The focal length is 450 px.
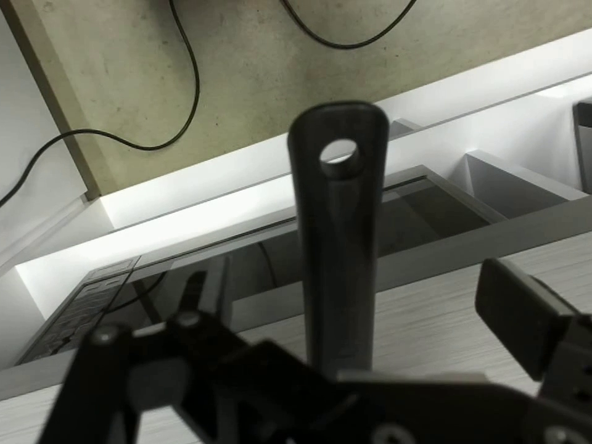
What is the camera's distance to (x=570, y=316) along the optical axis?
0.418ft

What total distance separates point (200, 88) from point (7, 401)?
0.98 m

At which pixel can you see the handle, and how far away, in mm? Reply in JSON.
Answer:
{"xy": [337, 247], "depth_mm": 148}

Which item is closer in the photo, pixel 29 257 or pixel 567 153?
pixel 567 153

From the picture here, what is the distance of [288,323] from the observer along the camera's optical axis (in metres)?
0.25

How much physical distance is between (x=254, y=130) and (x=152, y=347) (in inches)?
43.24

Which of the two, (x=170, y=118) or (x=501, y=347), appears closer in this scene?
(x=501, y=347)

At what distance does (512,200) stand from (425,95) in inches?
21.61

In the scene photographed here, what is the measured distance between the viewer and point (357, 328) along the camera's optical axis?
0.17 meters

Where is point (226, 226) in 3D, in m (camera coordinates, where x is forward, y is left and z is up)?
(0.688, 0.108, -0.007)

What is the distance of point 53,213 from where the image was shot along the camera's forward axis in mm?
940

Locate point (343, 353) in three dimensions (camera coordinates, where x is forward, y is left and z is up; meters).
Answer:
(0.170, -0.018, -0.049)

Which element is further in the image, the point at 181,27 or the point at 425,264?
the point at 181,27

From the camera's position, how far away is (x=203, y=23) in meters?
1.08

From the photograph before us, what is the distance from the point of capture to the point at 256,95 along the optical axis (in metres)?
1.14

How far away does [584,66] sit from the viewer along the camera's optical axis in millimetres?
1011

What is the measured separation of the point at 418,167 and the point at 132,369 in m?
0.59

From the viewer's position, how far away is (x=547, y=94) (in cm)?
63.7
